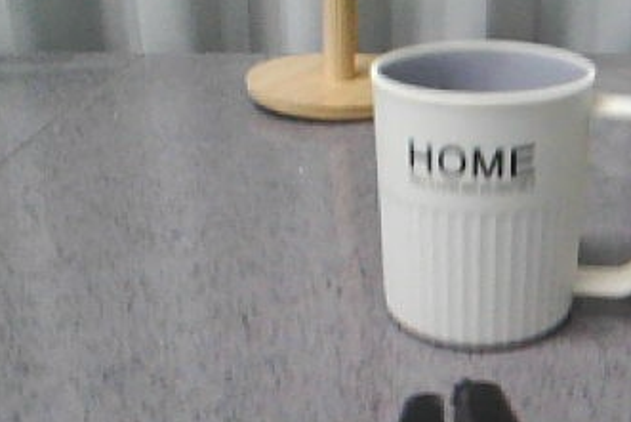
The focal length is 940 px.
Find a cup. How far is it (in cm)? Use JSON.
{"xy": [481, 121], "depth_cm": 31.2}
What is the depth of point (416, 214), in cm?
33.4
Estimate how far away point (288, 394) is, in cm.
32.1
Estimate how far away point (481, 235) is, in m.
0.330
